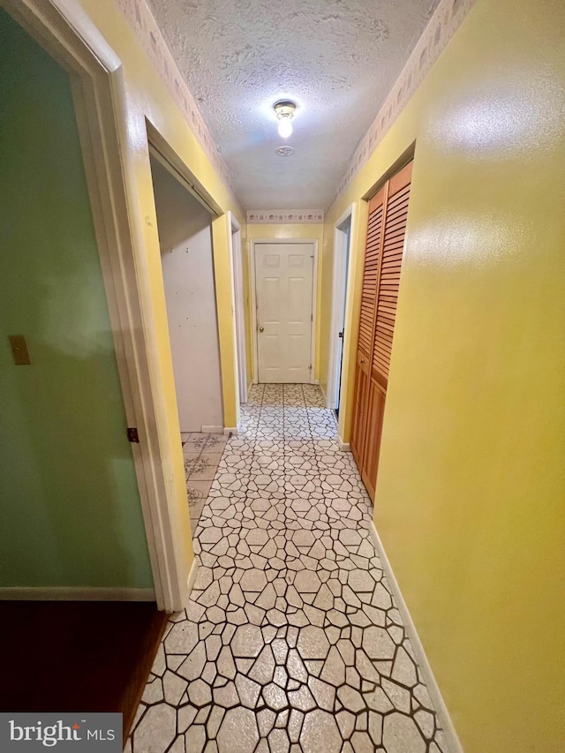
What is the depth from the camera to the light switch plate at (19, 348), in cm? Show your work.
Opposite edges: (16, 334), (23, 366)
True size parallel to the image plane: about 11.3 cm
Size in pixels = sqrt((23 - 16)^2 + (366 - 334)^2) = 33 px
Focal length: about 280 px
Distance from the camera = focal length * true size / size in pixels = 280 * 11.3 / 33 = 95.9 cm
